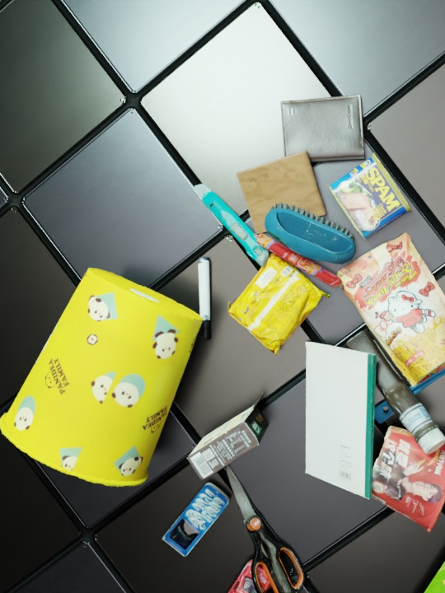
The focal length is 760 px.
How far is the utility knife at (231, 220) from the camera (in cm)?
115.4
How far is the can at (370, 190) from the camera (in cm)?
111.6
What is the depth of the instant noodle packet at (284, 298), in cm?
115.2
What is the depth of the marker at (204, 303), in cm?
117.9
